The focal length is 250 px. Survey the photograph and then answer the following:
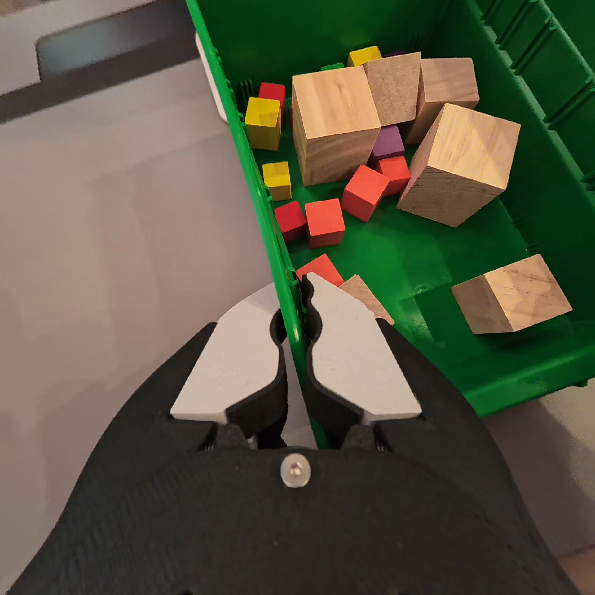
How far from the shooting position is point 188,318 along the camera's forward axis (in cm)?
24.1

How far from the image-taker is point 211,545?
40 millimetres

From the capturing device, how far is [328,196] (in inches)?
8.22

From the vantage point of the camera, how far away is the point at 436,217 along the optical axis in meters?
0.20

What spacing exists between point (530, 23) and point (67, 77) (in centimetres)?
47.5

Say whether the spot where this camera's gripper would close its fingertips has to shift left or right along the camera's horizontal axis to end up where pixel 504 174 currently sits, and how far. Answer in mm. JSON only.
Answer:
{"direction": "right", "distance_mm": 129}

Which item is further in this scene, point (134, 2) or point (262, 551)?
point (134, 2)

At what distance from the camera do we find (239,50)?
0.19 m

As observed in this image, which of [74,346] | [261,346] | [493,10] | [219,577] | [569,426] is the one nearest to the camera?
[219,577]

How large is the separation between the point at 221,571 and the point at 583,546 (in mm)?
305

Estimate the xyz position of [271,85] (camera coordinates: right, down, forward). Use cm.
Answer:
(-2.2, -17.6, 20.7)

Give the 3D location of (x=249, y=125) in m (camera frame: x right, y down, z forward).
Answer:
(-0.037, -0.134, 0.193)

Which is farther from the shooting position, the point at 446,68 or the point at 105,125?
the point at 105,125

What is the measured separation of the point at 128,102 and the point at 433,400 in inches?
16.70

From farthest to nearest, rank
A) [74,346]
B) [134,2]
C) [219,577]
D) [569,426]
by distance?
[134,2] → [74,346] → [569,426] → [219,577]

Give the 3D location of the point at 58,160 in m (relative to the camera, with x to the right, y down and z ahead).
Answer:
(-0.276, -0.158, 0.288)

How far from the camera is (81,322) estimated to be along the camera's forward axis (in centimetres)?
24.6

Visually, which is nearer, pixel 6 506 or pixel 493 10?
pixel 493 10

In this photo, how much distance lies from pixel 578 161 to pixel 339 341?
0.657 ft

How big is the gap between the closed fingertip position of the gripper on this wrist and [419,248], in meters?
0.12

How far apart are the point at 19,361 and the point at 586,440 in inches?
19.89

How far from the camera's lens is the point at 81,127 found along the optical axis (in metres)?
0.30

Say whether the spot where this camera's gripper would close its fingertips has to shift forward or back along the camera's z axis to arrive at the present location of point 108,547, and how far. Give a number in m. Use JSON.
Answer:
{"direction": "back", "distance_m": 0.103}

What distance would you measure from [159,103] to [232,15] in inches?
7.08

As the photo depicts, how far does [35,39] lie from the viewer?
0.33m

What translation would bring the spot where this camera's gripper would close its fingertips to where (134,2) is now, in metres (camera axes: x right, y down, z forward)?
(-0.217, -0.383, 0.190)

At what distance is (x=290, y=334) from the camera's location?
94 millimetres
